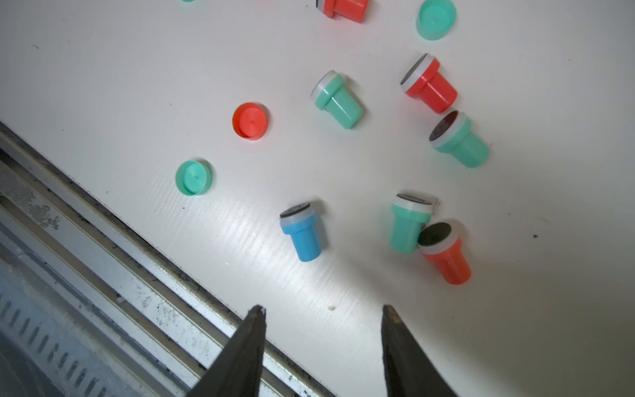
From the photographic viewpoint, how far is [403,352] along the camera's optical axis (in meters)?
0.07

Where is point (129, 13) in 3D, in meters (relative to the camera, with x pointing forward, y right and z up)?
(0.198, -0.172, 0.150)

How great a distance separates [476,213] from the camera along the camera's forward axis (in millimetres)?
168

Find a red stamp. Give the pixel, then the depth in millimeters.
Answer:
(445,254), 146 millimeters

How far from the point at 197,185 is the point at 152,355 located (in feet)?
0.45

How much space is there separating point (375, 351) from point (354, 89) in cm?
19.1

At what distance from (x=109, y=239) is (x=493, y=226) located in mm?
316

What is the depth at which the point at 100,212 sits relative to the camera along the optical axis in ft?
0.64

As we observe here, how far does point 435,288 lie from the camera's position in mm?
169

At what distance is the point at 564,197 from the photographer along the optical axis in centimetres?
16.2

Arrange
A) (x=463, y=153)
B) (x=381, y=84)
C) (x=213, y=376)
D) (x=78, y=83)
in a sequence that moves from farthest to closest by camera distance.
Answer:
(x=78, y=83) → (x=381, y=84) → (x=463, y=153) → (x=213, y=376)

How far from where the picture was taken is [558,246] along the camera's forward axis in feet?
0.53

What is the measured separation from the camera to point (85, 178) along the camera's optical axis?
0.20 m

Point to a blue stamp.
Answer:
[302, 233]

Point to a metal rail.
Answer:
[103,275]

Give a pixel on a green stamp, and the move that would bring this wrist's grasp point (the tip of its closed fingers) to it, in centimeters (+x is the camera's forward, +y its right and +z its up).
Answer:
[408,223], offset (5.3, 5.7, 3.3)

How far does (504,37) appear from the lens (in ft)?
0.56

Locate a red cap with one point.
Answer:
(250, 120)

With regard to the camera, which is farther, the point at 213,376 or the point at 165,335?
the point at 165,335

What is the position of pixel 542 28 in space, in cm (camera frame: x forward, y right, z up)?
(16.7, 16.6, 11.6)

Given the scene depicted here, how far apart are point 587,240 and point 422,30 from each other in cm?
18.7

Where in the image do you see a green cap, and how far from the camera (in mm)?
(192,178), 187 mm

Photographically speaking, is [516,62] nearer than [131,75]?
Yes
